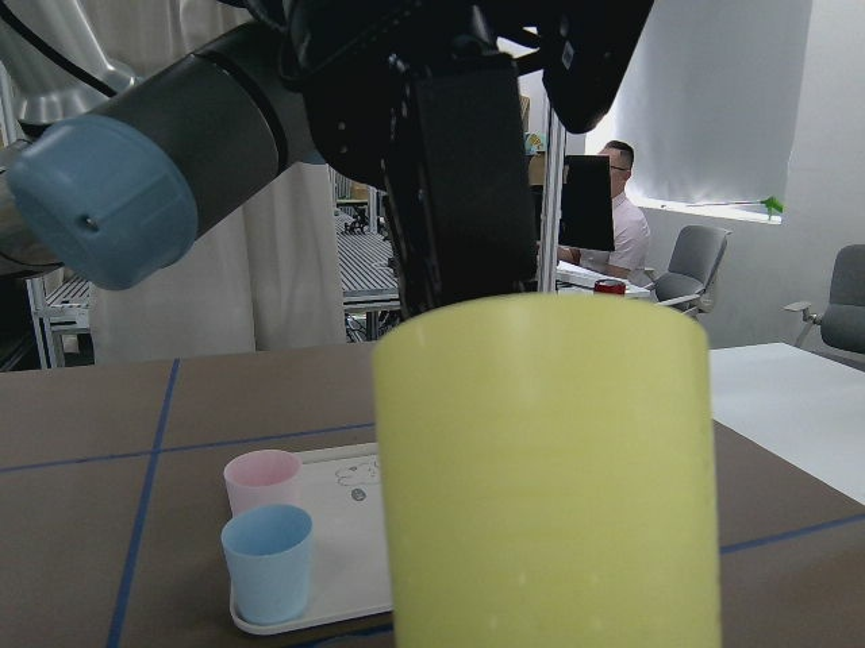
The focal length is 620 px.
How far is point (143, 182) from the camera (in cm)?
30.6
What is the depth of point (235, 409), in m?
0.98
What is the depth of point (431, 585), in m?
0.12
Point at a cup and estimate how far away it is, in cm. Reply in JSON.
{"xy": [268, 539], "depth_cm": 56.5}
